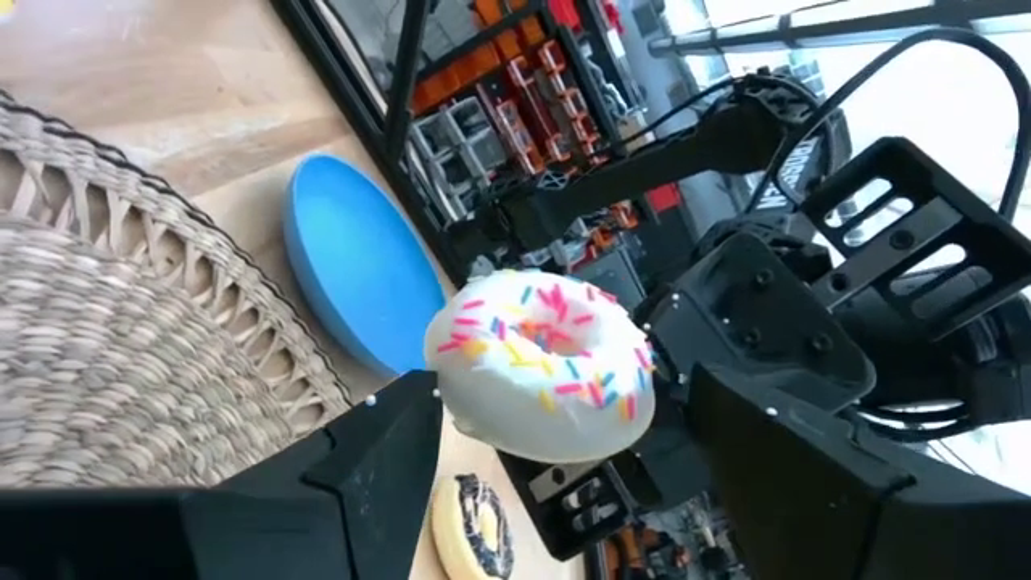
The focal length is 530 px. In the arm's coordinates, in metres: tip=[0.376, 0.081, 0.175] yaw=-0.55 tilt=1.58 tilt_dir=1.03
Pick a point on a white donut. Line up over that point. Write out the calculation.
White donut: pixel (545, 384)
Where the gripper would land: (572, 387)
Error right in the picture ≈ -0.007 m
Error up in the picture ≈ -0.007 m
Picture right, in the arm's axes = (cos(yaw), sin(yaw)) = (cos(-0.55), sin(-0.55)) = (0.853, -0.523)
Picture up, in the arm's axes = (-sin(yaw), cos(yaw)) = (0.523, 0.853)
Move = error right × picture right + error up × picture up = -0.007 × (0.853, -0.523) + (-0.007) × (0.523, 0.853) = (-0.010, -0.002) m
Target = tip + move = (0.376, 0.081) + (-0.010, -0.002) = (0.366, 0.079) m
Distance to move = √((-0.010)² + (-0.002)²) = 0.010 m
Lined up to begin with (within 0.02 m)? 0.010 < 0.02, so yes
